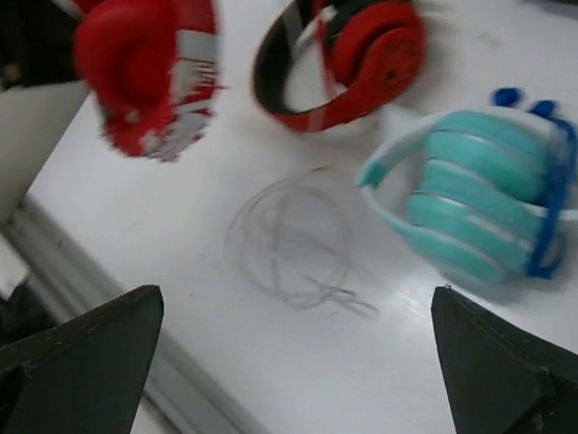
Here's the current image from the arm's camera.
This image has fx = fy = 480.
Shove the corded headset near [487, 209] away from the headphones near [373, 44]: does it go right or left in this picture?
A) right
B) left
A) right
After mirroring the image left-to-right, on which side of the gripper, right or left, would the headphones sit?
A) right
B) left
B) left
